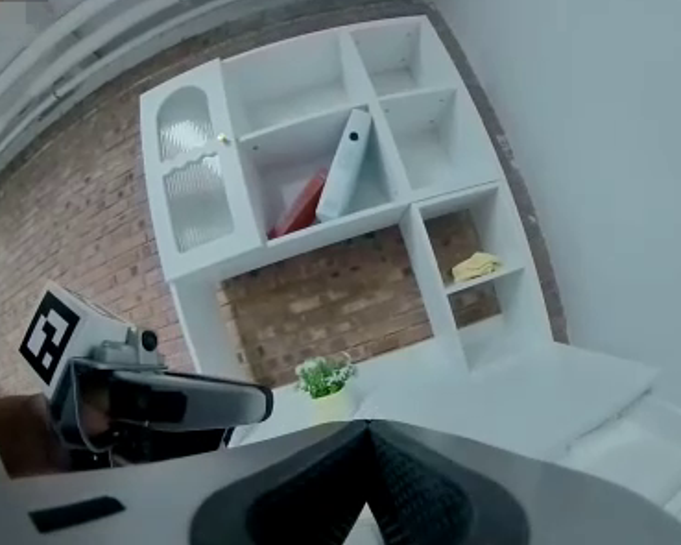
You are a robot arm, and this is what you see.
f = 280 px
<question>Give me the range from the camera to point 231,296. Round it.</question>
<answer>Around 1.03 metres.</answer>
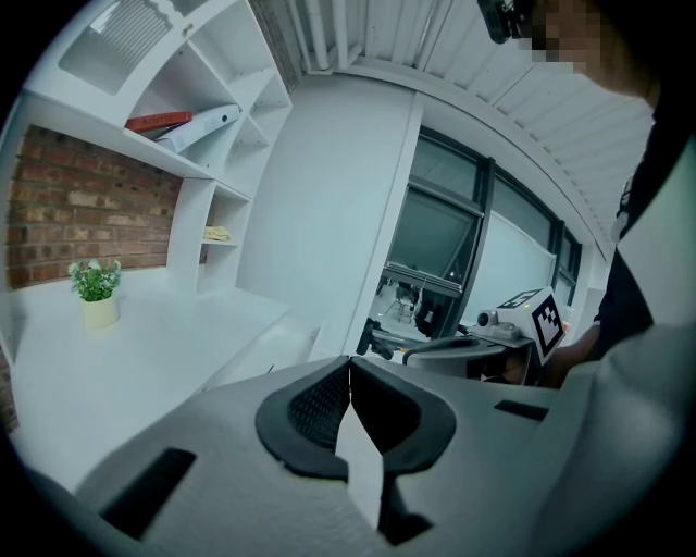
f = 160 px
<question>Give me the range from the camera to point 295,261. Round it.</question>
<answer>Around 1.12 metres.</answer>
